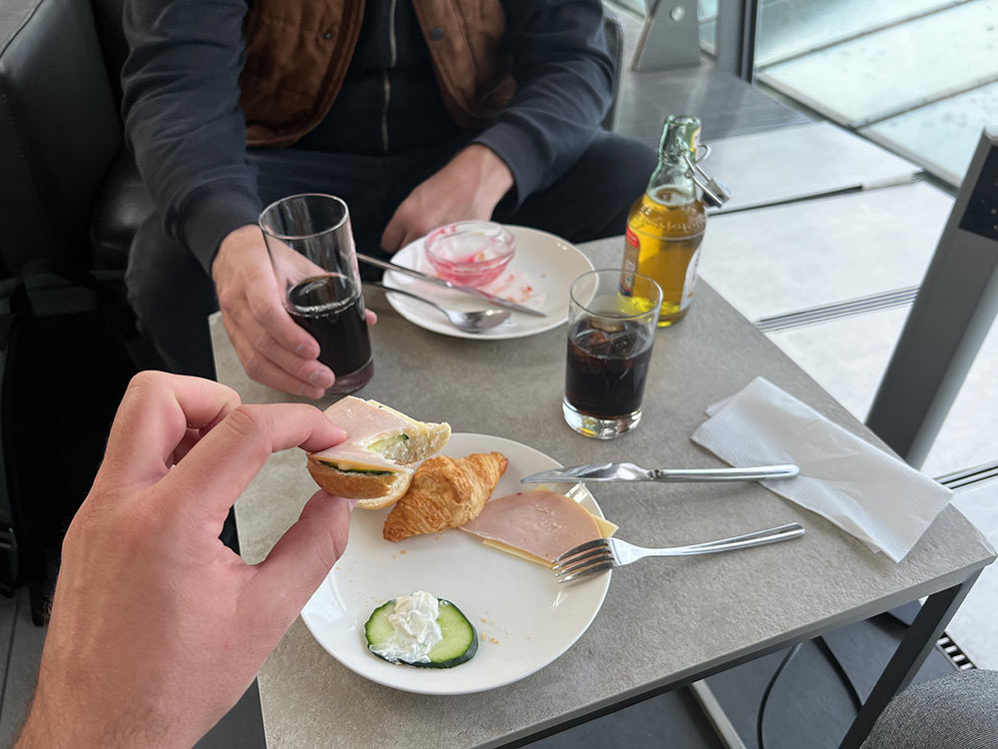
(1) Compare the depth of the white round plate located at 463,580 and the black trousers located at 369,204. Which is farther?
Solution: black trousers
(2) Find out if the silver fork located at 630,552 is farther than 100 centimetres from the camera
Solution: No
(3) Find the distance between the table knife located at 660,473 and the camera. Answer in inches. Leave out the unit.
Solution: 28.8
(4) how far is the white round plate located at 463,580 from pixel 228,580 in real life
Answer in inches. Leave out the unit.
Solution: 7.3
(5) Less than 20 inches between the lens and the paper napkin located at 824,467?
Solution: No
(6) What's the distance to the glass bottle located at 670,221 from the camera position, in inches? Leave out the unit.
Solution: 32.6
